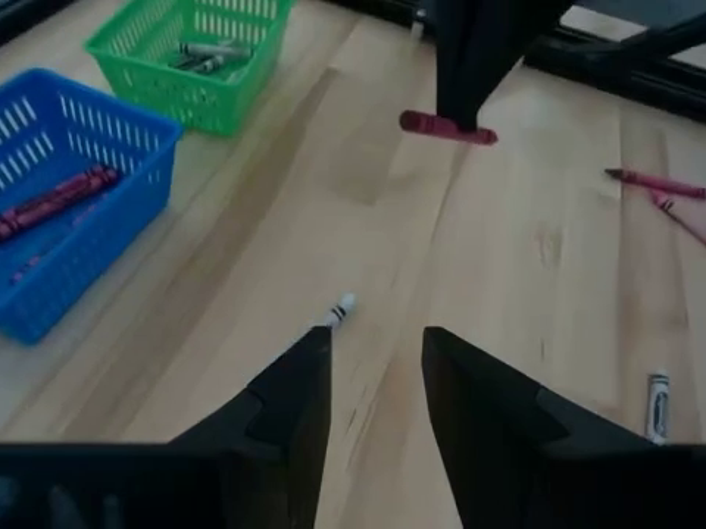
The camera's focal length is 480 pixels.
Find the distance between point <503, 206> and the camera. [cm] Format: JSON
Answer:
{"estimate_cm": 36.8}
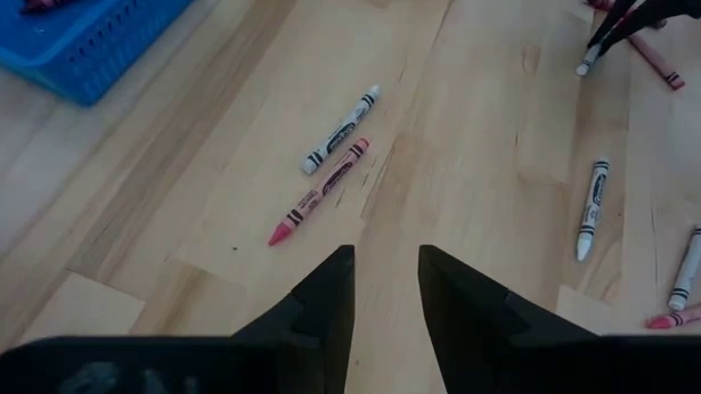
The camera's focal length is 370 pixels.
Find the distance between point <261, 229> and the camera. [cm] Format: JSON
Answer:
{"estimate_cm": 22.0}
